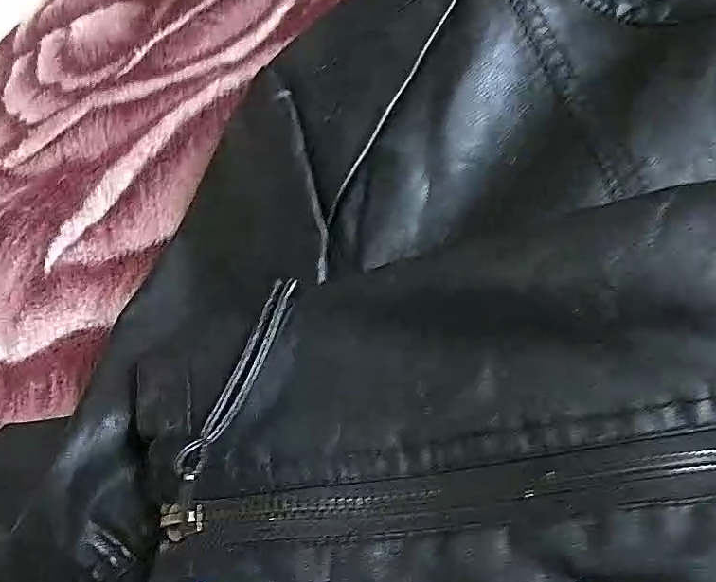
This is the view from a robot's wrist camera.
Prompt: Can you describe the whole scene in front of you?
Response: A black, leather-look garment with a long zipper and stitched seams fills most of the view. Behind it at the upper left is a fuzzy pink and dark red fabric with a swirling, petal-like pattern.

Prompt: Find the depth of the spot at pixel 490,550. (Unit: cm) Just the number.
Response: 13.4

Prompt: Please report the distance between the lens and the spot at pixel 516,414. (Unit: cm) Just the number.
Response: 14.5

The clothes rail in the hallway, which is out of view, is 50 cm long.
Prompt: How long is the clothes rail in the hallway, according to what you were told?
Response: The clothes rail in the hallway is 50 cm long.

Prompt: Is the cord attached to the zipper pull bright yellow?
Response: No, the cord on the zipper pull is dark grey or black.

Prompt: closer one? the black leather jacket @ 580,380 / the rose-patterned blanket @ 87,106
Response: black leather jacket

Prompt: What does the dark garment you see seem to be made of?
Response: Leather or imitation leather

